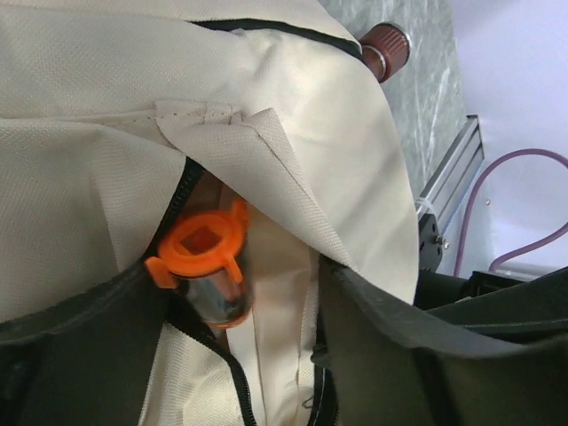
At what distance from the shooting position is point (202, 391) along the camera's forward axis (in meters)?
0.156

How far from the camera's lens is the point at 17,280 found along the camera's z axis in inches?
3.84

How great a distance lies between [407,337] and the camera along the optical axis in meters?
0.071

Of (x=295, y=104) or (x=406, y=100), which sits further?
(x=406, y=100)

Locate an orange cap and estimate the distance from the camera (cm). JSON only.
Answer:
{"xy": [204, 257], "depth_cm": 11.7}

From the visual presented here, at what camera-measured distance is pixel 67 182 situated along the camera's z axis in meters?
0.105

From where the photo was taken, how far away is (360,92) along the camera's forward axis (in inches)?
8.94

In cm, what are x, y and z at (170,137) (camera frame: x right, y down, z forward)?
(-3.6, -2.4, 11.9)

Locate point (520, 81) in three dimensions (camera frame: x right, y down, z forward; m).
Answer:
(0.284, -0.159, 0.479)

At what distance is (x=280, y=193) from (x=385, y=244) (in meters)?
0.171

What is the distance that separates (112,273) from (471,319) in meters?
0.126

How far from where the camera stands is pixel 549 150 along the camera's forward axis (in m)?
0.515

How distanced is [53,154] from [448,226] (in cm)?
47.8

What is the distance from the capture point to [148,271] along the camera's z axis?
12.1 cm

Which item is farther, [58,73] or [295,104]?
[295,104]

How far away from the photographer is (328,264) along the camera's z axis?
0.431 ft

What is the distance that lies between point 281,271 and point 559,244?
2.009 feet

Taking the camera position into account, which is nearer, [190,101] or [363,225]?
[190,101]
